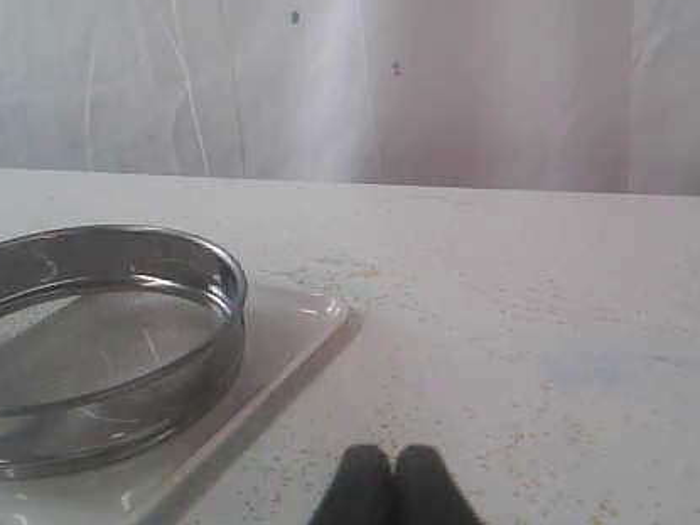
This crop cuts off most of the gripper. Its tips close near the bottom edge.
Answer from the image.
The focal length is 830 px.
[request] Is the white tray located at (93, 517) on the gripper's right or left side?
[reply] left
[request] What's the z-distance of the white tray located at (93, 517) from the camera (centimetres)?
[reply] 39.8
